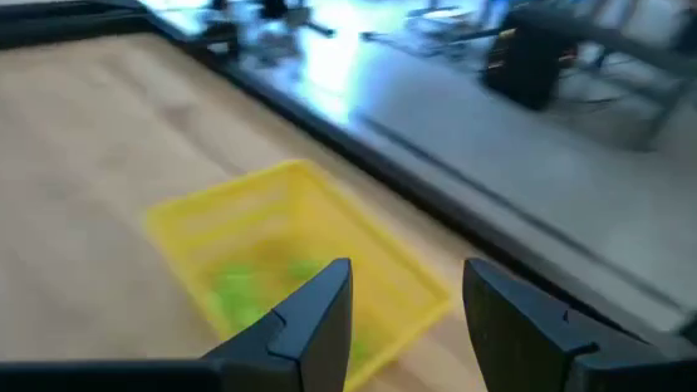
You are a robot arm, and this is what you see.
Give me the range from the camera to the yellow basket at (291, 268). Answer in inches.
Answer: Somewhere near 11.3in.
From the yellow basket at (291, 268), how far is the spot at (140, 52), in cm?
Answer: approx 38.4cm
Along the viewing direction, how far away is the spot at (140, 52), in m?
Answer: Roughly 0.515m.
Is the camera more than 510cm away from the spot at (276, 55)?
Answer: nope
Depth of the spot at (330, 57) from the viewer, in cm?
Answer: 288.0cm or so.
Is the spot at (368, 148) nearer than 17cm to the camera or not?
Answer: nope
